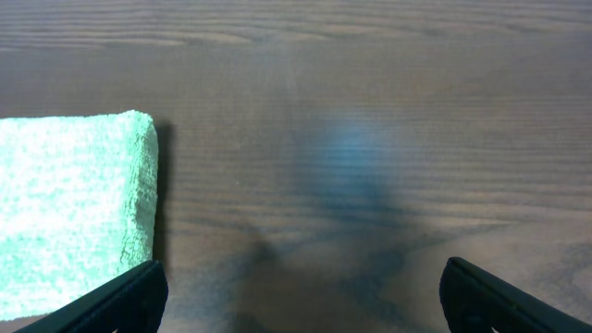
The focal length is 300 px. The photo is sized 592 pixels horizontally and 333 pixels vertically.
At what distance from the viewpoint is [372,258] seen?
17.7cm

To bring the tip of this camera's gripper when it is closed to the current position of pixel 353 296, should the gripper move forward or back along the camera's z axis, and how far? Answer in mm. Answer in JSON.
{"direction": "forward", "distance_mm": 72}

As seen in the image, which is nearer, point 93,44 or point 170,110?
point 170,110

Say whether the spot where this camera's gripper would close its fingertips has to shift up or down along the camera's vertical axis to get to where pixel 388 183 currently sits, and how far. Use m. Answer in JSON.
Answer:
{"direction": "up", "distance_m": 0.023}

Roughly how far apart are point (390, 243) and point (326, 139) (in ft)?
0.279

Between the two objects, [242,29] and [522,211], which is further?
[242,29]

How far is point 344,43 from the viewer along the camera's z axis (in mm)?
273

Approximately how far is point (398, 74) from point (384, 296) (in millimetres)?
176

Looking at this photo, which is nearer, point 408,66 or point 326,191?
point 326,191

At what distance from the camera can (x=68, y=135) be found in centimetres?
17.7

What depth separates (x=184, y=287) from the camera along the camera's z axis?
6.75 inches

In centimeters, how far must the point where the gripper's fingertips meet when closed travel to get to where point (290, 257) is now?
8.6

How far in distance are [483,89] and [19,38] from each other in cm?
42.2

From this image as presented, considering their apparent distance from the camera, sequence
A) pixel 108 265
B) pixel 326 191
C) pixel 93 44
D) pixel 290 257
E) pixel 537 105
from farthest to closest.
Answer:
1. pixel 93 44
2. pixel 537 105
3. pixel 326 191
4. pixel 290 257
5. pixel 108 265

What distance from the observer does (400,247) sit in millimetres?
181

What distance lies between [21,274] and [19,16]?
0.979 feet

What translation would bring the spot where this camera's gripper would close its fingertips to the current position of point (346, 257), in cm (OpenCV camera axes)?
(2.9, 2.0, 8.3)

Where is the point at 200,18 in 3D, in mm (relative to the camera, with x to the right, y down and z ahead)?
(-97, -146, 294)

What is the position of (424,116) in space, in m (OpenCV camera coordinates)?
(0.096, -0.039, 0.229)

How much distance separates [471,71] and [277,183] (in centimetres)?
19.1

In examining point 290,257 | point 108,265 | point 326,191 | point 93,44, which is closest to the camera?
point 108,265

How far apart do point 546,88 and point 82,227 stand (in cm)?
33.8

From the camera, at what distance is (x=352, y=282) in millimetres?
171

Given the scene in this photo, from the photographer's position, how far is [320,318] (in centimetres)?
16.2

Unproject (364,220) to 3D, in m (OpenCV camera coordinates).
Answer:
(0.042, 0.034, 0.189)

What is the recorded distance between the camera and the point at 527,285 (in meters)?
0.168

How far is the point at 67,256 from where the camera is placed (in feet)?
0.477
